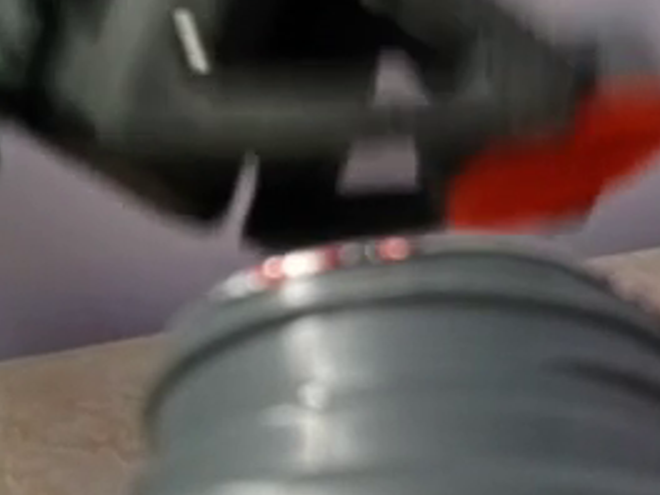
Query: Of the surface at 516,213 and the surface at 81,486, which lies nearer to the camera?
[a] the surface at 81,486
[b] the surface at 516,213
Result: b
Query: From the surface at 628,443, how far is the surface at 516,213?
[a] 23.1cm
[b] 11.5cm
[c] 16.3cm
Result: c
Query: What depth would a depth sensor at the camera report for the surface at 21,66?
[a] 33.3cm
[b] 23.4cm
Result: b
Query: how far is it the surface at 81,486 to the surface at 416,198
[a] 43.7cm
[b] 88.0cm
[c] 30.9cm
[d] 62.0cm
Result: a
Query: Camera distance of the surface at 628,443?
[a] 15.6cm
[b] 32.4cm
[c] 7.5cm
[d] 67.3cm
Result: c
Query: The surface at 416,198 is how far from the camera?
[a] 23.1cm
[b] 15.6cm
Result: a
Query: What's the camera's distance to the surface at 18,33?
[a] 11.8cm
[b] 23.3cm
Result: b
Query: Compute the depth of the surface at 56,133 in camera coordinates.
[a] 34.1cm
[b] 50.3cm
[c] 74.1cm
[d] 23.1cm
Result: d
